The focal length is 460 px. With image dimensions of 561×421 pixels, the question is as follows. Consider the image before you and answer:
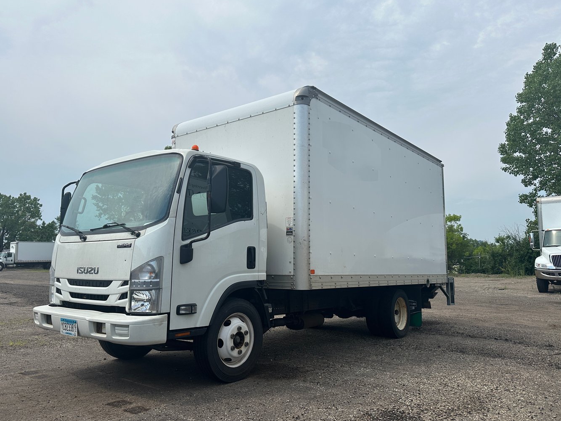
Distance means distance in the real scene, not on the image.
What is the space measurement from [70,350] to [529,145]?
29.9 meters

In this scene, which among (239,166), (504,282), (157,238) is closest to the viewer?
(157,238)

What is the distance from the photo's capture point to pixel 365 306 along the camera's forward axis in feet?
26.8

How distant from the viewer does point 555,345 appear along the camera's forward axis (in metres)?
7.63

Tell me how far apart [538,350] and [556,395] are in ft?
8.57

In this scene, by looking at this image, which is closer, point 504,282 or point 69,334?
point 69,334

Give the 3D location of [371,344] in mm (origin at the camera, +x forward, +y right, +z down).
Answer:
(7888, 1555, 2276)

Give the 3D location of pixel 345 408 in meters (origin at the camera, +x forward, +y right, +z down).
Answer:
(4.44, 0.62, 1.90)

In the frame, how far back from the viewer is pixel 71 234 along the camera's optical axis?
5335mm

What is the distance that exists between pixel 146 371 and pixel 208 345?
1492 mm

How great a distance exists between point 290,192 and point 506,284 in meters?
21.3

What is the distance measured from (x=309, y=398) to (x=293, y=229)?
202 cm

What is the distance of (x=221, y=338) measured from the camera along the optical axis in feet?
16.8

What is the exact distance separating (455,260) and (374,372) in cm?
3436

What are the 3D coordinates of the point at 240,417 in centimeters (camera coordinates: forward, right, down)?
(415, -36, 185)

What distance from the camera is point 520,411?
14.4 feet

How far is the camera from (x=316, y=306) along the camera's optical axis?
6.81 m

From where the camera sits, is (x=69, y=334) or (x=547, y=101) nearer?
(x=69, y=334)

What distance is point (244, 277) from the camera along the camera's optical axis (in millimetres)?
5385

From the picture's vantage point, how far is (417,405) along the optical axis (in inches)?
178

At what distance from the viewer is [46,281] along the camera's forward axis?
29.1 meters

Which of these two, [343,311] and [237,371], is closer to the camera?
[237,371]

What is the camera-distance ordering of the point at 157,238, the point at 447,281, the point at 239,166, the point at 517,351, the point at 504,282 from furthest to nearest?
the point at 504,282 > the point at 447,281 > the point at 517,351 > the point at 239,166 > the point at 157,238
